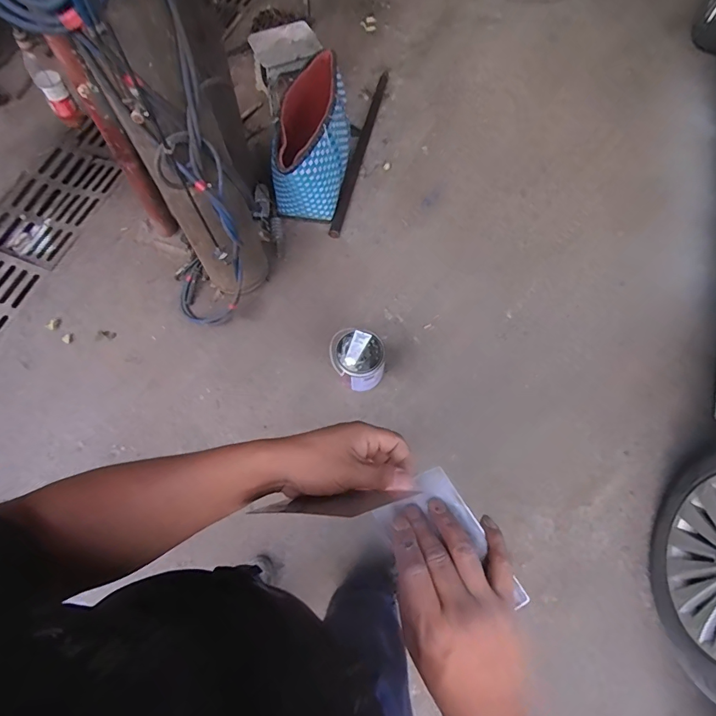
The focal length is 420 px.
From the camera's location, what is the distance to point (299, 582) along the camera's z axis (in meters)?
1.24

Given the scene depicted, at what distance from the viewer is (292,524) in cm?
125.5

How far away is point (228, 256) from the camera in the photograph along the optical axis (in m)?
1.23

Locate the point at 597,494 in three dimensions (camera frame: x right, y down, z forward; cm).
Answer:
(76.5, 43.6, 133.9)

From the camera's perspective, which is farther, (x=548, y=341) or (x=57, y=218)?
(x=57, y=218)

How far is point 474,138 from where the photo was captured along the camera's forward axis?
1980 millimetres

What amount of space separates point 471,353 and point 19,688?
1.37 m

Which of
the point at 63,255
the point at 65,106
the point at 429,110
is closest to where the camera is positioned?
the point at 65,106

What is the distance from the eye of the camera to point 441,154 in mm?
1917

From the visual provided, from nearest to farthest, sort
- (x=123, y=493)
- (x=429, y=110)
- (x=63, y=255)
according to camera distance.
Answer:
(x=123, y=493)
(x=63, y=255)
(x=429, y=110)

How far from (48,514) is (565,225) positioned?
1.91 metres

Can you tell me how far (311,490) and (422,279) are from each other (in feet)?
4.36

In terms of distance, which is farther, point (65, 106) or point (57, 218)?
point (57, 218)

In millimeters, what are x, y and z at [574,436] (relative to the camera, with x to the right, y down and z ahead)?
(714, 260, 1380)

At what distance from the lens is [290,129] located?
5.271 feet

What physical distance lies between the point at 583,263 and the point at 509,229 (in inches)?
12.24

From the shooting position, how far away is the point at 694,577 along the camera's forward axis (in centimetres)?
110.1

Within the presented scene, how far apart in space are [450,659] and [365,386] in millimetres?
1083

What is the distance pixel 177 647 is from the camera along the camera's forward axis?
0.43 metres

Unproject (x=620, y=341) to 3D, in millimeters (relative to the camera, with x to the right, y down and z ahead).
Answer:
(920, -57, 1469)

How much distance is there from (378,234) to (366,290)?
277mm

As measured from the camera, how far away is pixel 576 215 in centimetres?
177.2

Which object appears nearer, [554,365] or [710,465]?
[710,465]
